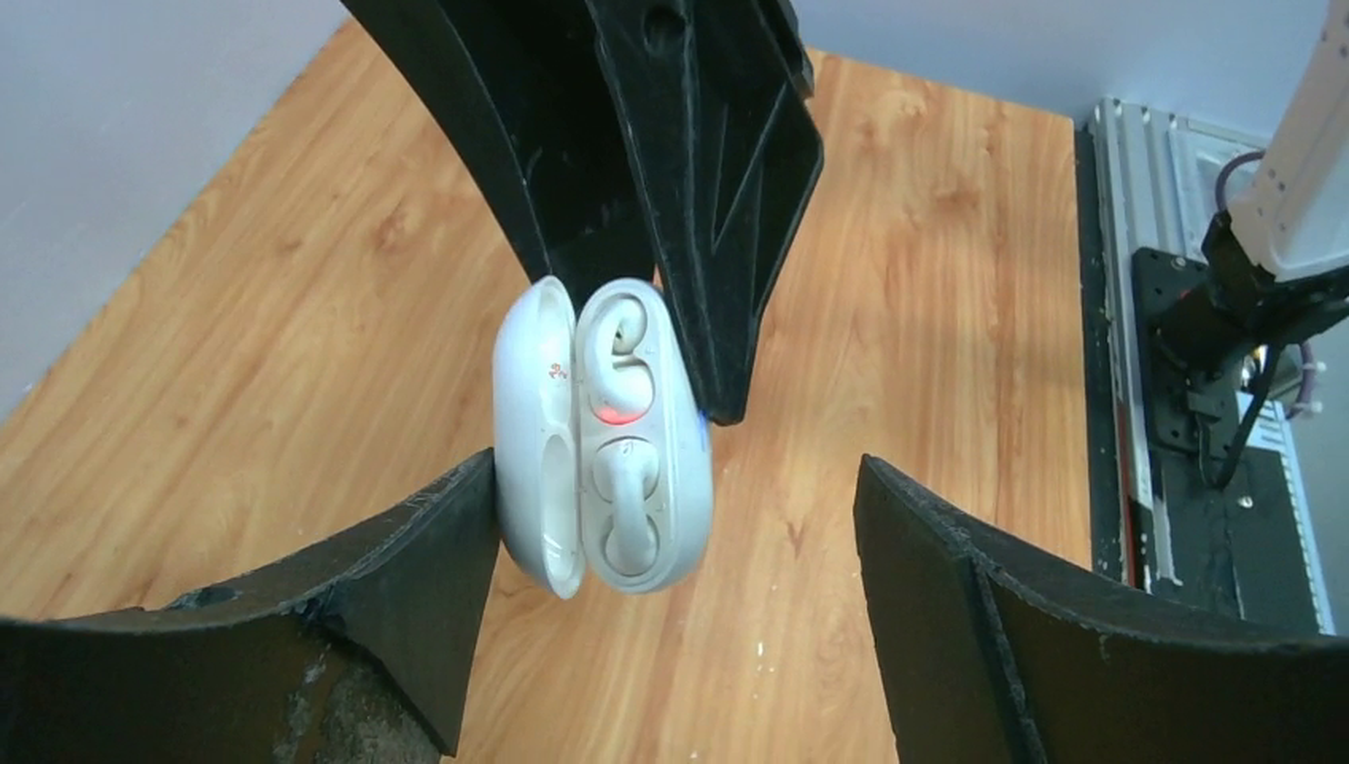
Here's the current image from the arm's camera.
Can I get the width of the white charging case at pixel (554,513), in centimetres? 4.5 cm.
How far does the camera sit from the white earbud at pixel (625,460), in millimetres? 140 mm.
